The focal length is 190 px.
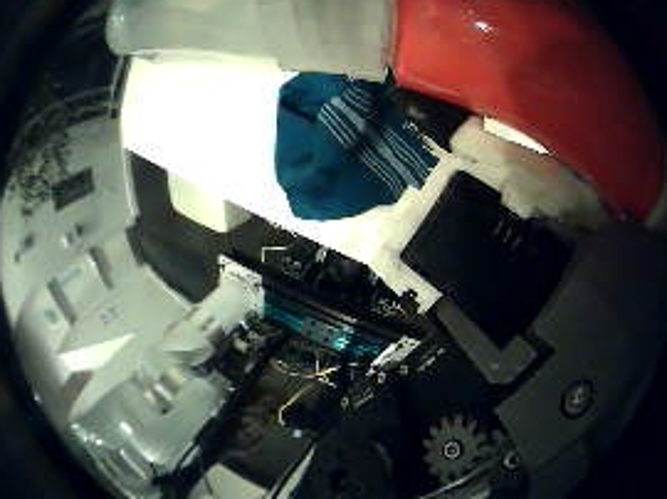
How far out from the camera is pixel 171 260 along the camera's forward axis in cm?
219.3

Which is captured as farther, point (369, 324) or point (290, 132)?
point (369, 324)

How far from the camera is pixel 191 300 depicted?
251.9 centimetres

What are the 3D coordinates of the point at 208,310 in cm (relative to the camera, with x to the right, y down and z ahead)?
(-27.1, 13.6, 35.8)

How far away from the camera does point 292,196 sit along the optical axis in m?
0.336

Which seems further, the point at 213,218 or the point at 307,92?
the point at 213,218

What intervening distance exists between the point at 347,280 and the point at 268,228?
2.610 feet

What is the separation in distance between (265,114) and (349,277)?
68.2cm

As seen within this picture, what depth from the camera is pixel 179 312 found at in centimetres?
235.4

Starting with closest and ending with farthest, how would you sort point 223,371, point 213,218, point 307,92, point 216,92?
point 307,92, point 216,92, point 223,371, point 213,218

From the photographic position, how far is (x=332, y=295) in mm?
435

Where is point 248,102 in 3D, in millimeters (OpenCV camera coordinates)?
(-174, -293, 293)

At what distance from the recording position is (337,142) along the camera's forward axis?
209 millimetres

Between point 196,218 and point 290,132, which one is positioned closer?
point 290,132

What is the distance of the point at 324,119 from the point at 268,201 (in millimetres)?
237

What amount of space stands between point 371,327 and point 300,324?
0.597 feet

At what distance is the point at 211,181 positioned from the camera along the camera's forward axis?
0.413 m

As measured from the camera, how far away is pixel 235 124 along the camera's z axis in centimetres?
32.3

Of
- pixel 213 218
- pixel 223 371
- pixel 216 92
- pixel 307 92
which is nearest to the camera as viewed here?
pixel 307 92

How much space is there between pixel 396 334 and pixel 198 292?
2801 millimetres

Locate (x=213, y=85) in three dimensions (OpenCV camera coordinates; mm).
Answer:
(-283, -376, 289)

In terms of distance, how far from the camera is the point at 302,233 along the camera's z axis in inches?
15.73

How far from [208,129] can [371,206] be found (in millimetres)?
424
